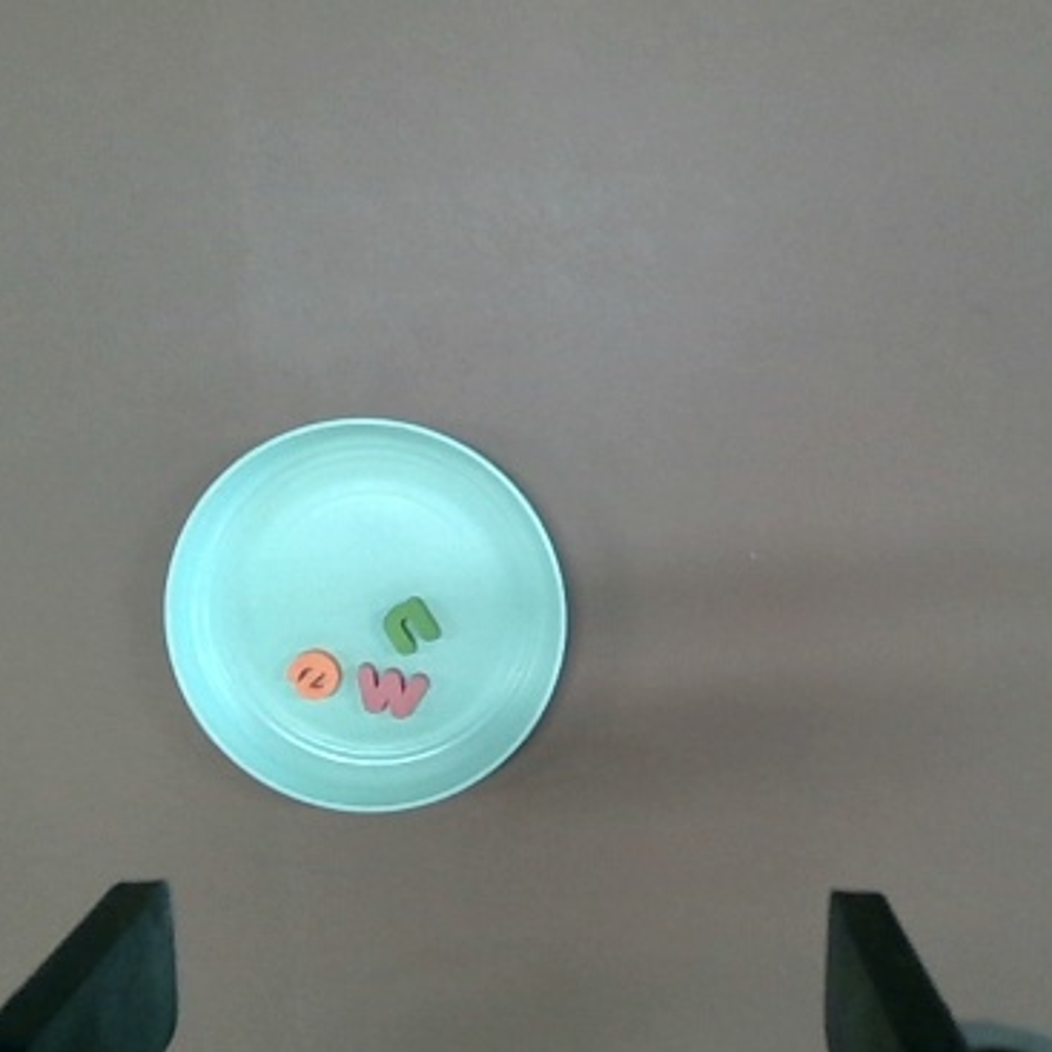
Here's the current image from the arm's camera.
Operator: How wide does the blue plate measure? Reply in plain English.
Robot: I'd estimate 198 mm.
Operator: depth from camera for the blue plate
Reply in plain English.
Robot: The blue plate sits about 568 mm away.
